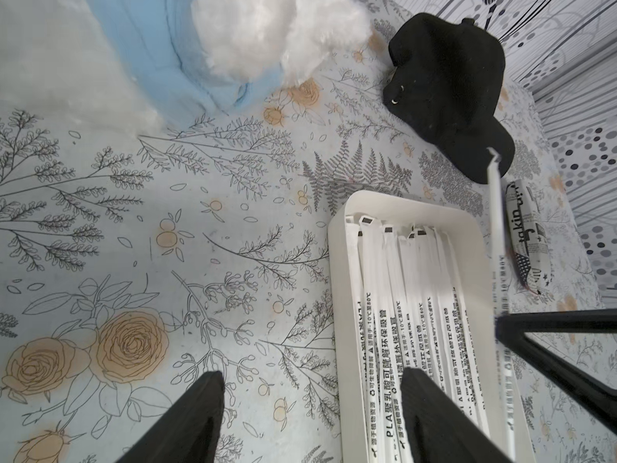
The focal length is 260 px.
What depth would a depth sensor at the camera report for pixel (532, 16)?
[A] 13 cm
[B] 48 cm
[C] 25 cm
[B]
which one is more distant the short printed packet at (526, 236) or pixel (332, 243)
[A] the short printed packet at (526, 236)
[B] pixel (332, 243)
[A]
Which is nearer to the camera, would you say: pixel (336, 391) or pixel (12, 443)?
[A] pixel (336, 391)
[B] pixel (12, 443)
[B]
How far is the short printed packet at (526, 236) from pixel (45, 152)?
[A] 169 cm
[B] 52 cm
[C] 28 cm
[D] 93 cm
[B]
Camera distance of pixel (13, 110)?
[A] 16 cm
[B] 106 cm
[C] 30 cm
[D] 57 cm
[A]
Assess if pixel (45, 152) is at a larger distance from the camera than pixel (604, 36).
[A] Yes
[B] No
[B]
